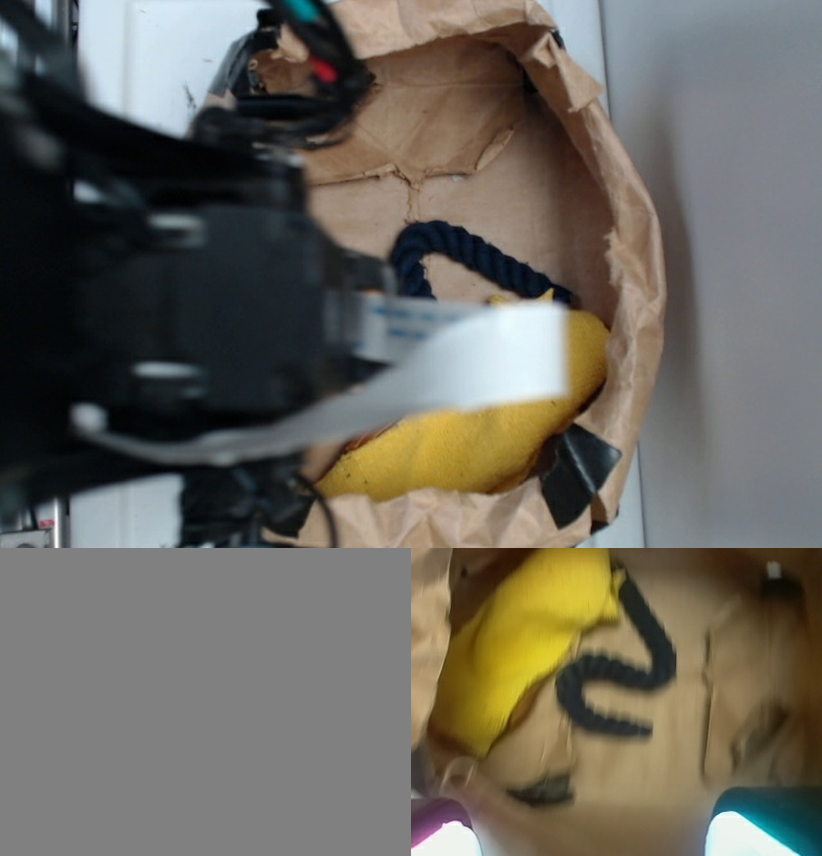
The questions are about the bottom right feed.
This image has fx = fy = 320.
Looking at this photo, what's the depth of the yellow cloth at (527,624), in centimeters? 22.3 centimetres
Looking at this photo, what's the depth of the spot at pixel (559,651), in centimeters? 23.4 centimetres
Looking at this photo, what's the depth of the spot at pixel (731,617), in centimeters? 24.1 centimetres
